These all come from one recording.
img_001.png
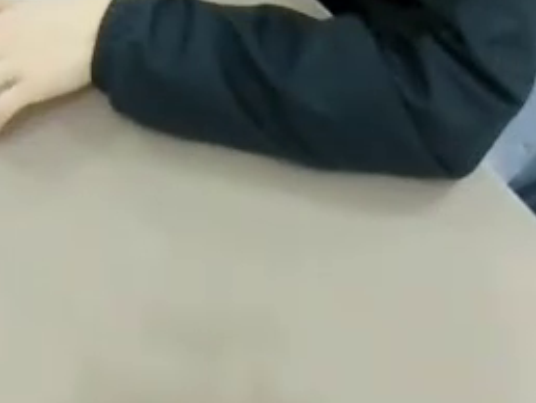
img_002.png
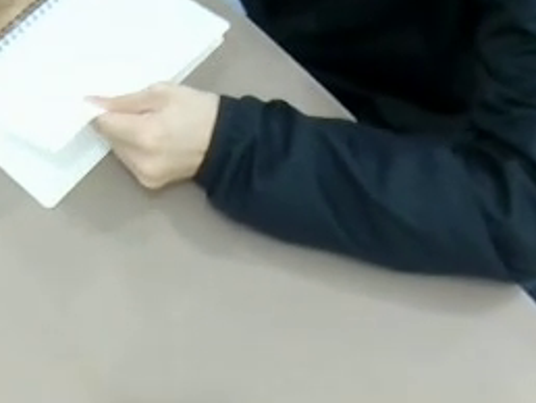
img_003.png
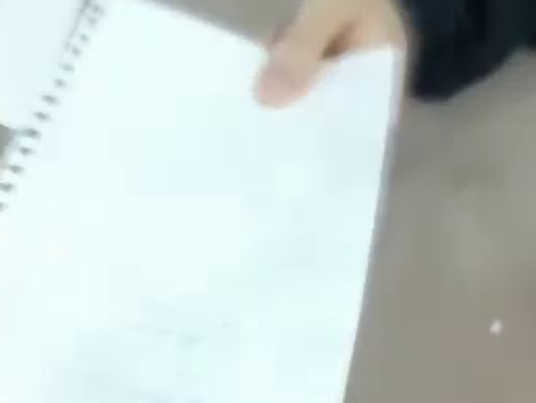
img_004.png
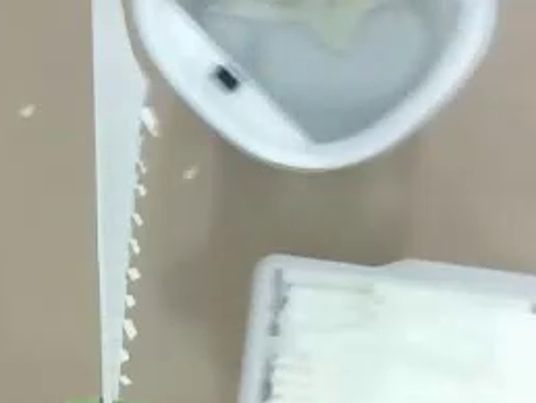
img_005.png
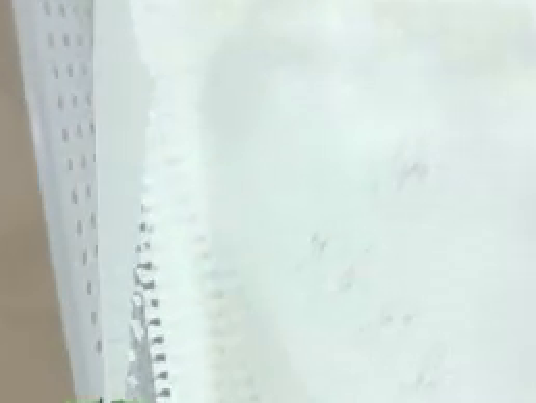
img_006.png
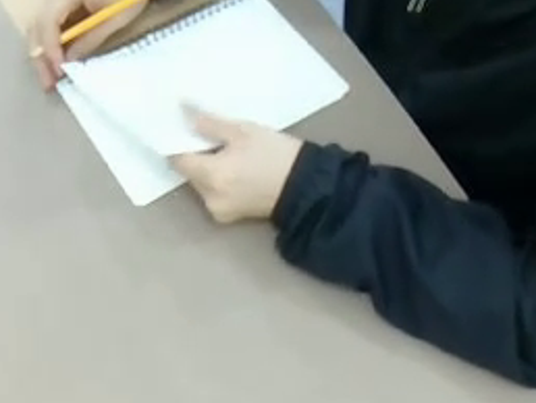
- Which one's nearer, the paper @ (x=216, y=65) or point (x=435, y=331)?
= point (x=435, y=331)
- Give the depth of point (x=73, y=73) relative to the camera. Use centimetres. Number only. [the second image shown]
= 60
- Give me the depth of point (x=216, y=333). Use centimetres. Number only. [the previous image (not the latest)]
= 33
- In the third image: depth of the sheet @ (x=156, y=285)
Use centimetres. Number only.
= 24
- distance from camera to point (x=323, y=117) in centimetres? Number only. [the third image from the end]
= 42
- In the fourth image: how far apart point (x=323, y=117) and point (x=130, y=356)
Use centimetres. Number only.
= 18
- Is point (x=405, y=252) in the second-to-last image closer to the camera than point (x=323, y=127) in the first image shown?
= yes
